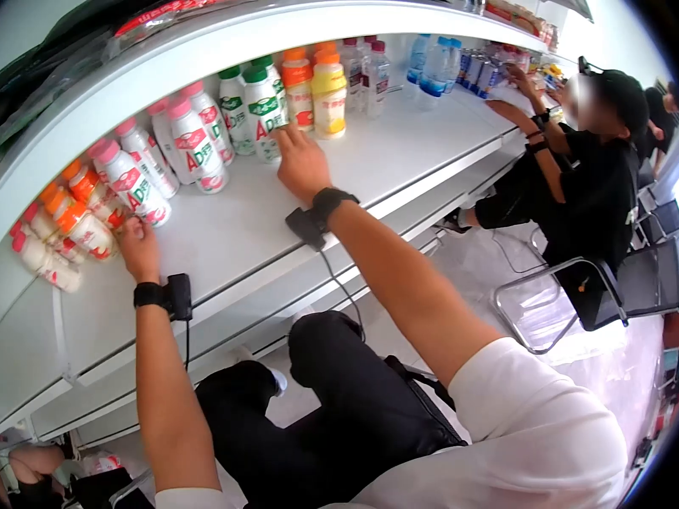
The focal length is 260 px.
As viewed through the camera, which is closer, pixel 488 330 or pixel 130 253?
pixel 488 330

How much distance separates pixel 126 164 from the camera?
0.29 meters

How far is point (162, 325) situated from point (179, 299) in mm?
47

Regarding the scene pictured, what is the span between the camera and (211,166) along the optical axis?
389 millimetres

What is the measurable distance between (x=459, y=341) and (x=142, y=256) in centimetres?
44.5

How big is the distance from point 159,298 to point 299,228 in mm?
238

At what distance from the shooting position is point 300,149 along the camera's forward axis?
386mm

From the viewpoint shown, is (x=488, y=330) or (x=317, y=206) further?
(x=317, y=206)

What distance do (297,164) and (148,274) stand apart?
0.29 m

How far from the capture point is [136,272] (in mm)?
321

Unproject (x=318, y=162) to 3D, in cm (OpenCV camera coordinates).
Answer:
(-3.2, -14.7, 40.0)

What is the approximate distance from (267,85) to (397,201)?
0.33 meters

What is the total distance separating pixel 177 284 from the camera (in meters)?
0.32

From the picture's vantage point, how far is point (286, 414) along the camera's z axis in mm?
996

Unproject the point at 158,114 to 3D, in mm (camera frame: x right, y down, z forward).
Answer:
(-292, -235, 308)

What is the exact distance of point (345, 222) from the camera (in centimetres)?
36.0

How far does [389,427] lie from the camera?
1.312ft

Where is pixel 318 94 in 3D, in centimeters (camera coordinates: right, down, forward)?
(-3.4, -30.4, 43.0)

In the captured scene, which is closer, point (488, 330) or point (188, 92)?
point (488, 330)

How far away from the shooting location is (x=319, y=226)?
0.38 meters

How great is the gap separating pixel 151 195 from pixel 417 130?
25.62 inches
